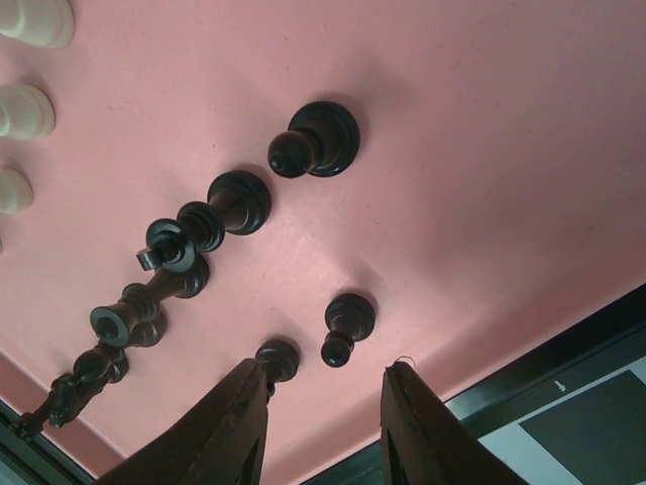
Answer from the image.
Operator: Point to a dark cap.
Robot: Not in this picture
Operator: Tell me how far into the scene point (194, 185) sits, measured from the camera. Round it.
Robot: 13 cm
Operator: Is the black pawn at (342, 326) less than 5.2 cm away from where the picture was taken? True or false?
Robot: False
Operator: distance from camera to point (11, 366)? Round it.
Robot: 19 cm
